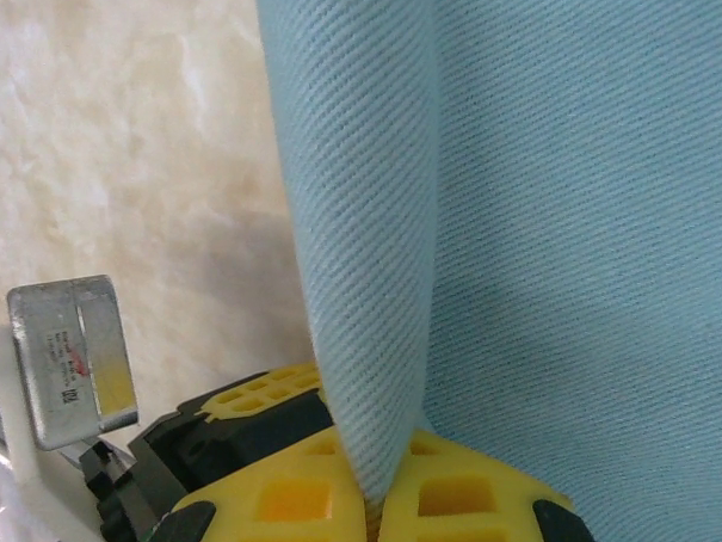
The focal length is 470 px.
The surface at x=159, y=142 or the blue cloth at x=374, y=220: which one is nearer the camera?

blue cloth at x=374, y=220

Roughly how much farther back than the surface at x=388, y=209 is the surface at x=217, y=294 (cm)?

15.8

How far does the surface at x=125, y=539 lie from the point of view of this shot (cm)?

13.4

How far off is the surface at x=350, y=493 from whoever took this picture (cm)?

6.6

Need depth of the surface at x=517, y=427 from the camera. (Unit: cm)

12.6

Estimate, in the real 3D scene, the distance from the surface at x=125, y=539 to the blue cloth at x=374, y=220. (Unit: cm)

12.7

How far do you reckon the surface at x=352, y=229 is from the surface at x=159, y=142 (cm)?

18.6

